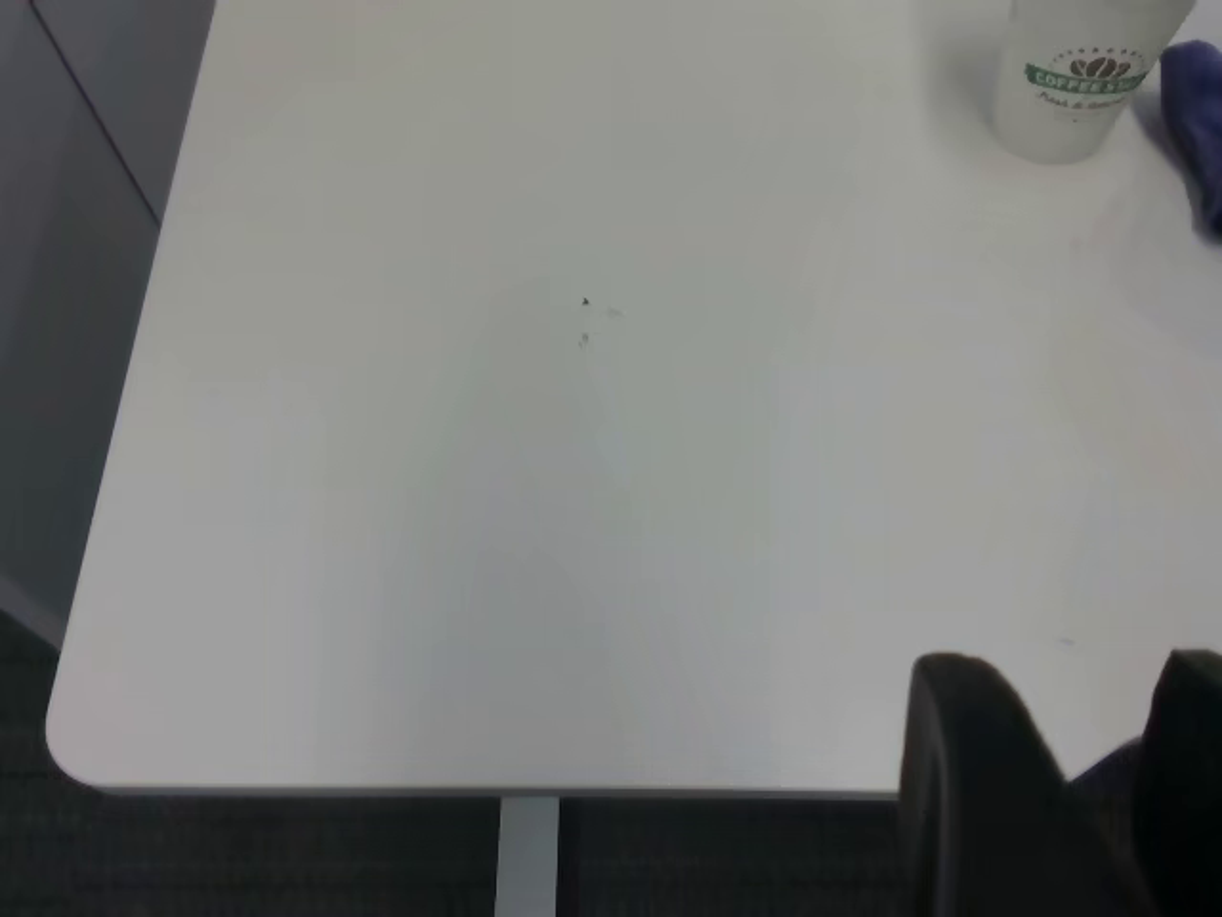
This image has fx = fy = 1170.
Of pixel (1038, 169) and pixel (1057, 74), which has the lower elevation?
pixel (1038, 169)
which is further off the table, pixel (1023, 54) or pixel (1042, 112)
pixel (1023, 54)
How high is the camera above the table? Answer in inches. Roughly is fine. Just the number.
19
